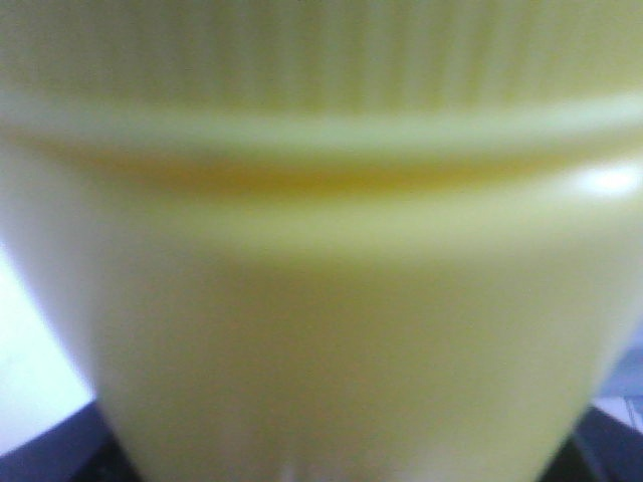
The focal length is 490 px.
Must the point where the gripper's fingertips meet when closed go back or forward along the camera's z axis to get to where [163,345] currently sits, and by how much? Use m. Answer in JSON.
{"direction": "forward", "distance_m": 0.018}

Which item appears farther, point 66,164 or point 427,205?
point 66,164

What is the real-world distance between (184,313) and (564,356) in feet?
0.373

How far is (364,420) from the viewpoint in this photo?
8.1 centimetres

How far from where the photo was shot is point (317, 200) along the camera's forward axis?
0.560 ft

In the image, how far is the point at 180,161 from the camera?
0.190m

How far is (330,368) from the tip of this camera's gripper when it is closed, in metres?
0.011

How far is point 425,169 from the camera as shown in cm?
18.5

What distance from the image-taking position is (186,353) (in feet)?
0.432

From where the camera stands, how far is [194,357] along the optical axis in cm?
13.1

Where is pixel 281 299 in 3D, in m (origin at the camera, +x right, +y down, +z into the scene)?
(-0.011, 0.020, 0.141)

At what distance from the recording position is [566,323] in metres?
0.162

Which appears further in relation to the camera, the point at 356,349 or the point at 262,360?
the point at 356,349

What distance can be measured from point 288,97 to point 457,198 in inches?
3.13

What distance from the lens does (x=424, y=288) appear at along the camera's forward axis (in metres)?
0.146

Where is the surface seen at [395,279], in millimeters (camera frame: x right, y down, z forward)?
(23, 15, 148)

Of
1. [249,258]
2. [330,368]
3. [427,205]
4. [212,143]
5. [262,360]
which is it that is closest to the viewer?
[262,360]

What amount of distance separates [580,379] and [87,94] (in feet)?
0.728

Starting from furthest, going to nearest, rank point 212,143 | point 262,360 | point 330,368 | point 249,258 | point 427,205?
point 212,143
point 427,205
point 249,258
point 330,368
point 262,360

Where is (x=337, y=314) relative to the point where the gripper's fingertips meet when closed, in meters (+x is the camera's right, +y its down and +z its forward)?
(0.002, -0.008, 0.022)

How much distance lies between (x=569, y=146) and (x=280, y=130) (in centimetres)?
11.6

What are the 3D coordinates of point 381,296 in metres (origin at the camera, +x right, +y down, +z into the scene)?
(0.018, 0.020, 0.144)

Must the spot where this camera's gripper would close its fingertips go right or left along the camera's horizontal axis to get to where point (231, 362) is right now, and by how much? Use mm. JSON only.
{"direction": "left", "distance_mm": 26}

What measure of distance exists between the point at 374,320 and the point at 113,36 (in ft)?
0.541

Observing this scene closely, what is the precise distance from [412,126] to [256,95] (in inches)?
2.55

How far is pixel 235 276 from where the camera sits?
0.146 metres

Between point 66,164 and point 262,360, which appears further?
point 66,164
